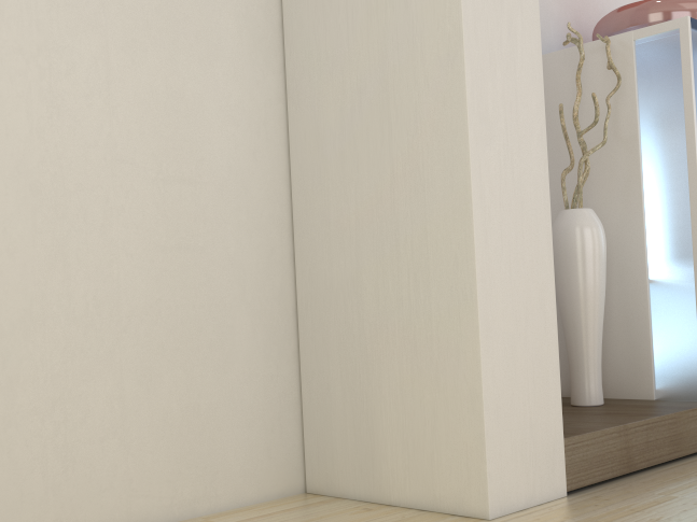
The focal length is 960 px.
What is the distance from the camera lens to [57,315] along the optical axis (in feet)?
7.99

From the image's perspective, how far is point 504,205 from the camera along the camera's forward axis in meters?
2.56

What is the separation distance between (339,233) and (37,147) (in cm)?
88

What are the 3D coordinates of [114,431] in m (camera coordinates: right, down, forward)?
(-0.61, 0.45, 2.52)

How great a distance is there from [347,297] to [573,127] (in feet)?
4.84

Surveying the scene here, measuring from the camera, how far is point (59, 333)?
7.99ft

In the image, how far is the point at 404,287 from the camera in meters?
2.64

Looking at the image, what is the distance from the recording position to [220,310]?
2779 mm

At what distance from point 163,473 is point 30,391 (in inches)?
17.6

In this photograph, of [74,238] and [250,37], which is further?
[250,37]

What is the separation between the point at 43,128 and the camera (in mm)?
2449

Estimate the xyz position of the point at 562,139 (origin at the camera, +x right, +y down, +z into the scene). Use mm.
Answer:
(860, -488, 3819)

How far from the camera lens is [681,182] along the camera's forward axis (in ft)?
11.3

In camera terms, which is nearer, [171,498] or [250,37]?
[171,498]

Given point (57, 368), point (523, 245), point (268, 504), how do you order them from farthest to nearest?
point (268, 504) > point (523, 245) > point (57, 368)

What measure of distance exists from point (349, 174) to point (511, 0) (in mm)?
664

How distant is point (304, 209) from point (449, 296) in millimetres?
637

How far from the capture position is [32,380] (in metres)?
2.38

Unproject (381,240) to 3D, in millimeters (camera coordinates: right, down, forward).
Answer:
(95, -57, 2699)

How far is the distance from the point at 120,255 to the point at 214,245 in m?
0.31

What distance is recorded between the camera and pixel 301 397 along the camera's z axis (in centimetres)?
296

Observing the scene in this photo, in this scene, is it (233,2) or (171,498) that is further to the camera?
(233,2)

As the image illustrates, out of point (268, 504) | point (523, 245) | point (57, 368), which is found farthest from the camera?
point (268, 504)
